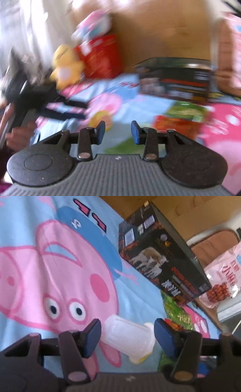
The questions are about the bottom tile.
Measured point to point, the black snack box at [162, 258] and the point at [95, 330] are 20.0 cm apart.
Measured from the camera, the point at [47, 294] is 14.7 cm away.
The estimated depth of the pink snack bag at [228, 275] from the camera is 46.7 cm.
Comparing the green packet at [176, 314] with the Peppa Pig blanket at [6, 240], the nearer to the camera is the Peppa Pig blanket.
